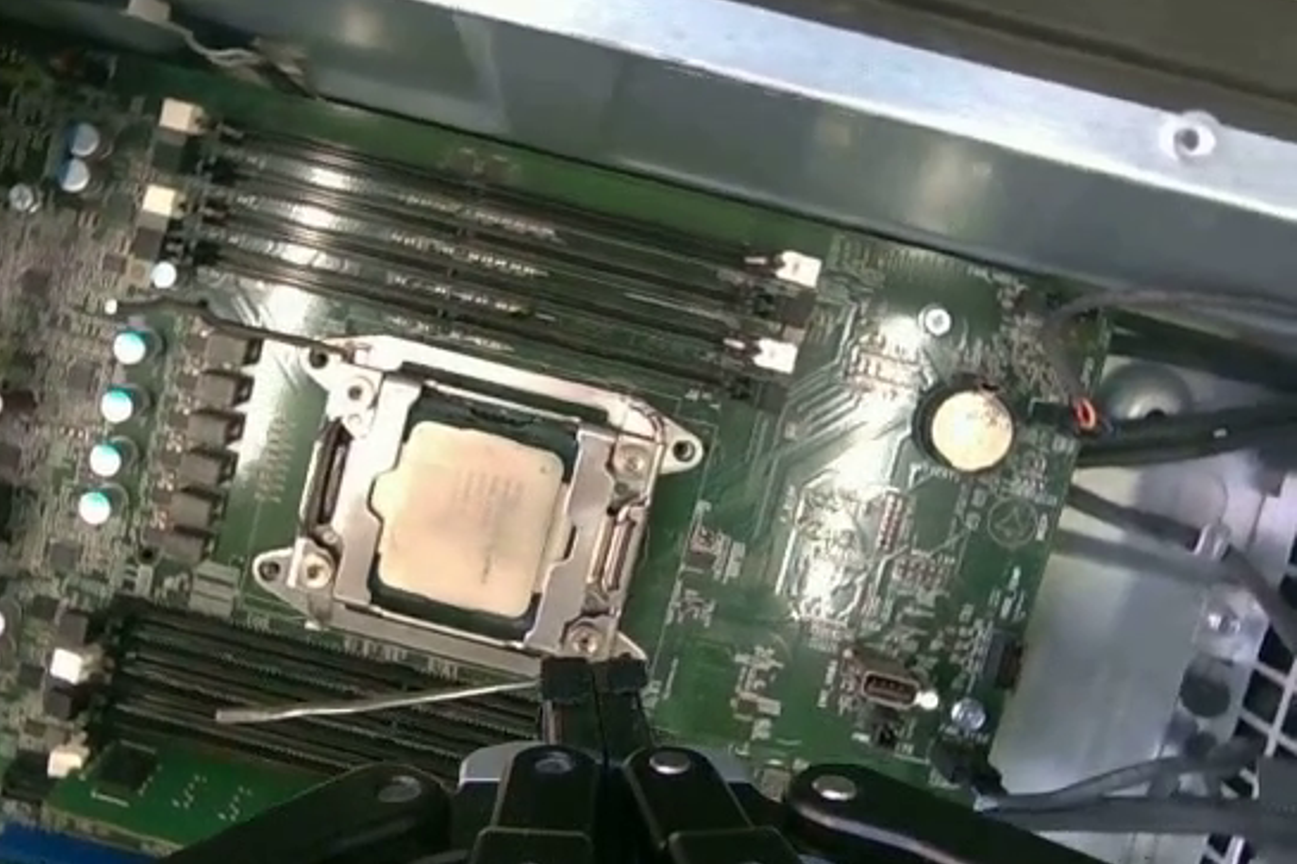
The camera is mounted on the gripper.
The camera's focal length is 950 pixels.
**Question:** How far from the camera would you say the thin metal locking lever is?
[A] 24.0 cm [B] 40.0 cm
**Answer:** A

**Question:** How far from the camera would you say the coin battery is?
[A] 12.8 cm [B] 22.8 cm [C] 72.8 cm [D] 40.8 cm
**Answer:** B

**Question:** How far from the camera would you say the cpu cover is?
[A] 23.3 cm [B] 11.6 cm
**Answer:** A

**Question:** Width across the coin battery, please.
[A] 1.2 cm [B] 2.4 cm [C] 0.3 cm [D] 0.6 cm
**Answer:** B

